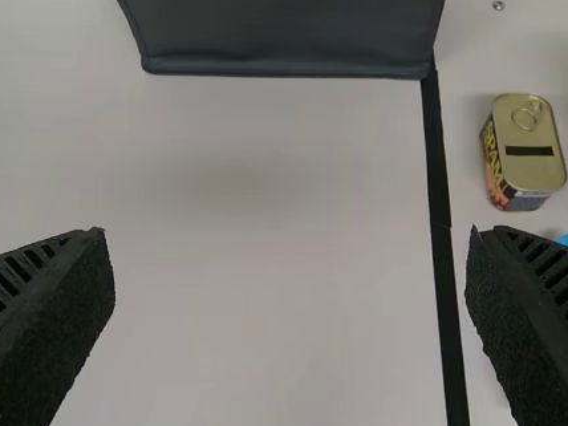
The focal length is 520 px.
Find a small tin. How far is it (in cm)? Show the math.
Location: (526, 163)
Opposite edges: (516, 94), (530, 210)
Span in pixels = √((530 − 516)² + (210 − 94)²) = 117 px
True span ≈ 10.9 cm
Depth = focal length × true span / span in pixels = 520 × 10.9 / 117 = 48.4 cm
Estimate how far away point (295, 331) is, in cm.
43.3
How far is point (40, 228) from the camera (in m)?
0.47
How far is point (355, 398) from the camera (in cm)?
41.1
